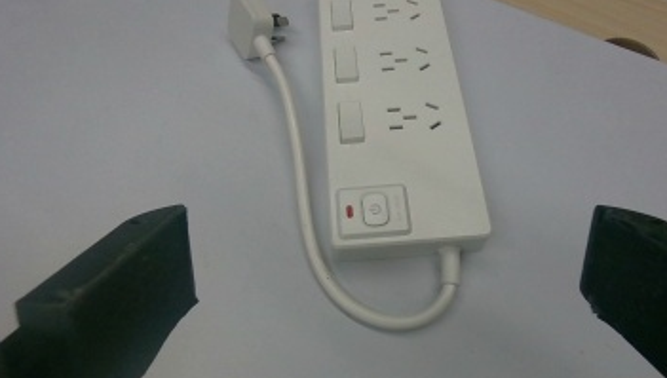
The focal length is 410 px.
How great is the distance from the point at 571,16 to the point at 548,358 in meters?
0.261

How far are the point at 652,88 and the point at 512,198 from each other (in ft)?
0.440

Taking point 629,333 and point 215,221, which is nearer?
point 629,333

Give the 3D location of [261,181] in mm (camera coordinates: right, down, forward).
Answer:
(-45, -5, 262)

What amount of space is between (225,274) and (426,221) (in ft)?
0.385

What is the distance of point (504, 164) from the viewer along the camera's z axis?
255mm

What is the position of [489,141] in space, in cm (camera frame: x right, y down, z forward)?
(10.0, -3.0, 26.2)

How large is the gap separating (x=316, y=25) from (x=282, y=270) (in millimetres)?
189

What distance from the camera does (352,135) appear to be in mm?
239

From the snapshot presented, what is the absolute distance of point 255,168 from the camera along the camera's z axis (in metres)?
0.266

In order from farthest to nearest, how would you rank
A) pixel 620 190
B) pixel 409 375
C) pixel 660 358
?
pixel 620 190, pixel 409 375, pixel 660 358

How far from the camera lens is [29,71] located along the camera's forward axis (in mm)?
314

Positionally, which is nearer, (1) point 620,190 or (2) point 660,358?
(2) point 660,358

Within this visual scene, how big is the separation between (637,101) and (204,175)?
28.9cm

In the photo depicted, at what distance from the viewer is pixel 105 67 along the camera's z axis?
31.1cm

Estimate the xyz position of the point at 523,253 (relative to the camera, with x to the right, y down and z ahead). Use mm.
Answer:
(108, 37, 230)

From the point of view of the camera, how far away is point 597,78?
0.910 feet

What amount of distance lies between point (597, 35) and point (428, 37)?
146 mm

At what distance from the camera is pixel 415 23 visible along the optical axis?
0.277 meters

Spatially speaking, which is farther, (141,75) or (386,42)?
(141,75)

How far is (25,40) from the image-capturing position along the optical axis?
0.328m

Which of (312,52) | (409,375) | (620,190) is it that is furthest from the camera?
(312,52)

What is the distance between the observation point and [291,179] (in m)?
0.261
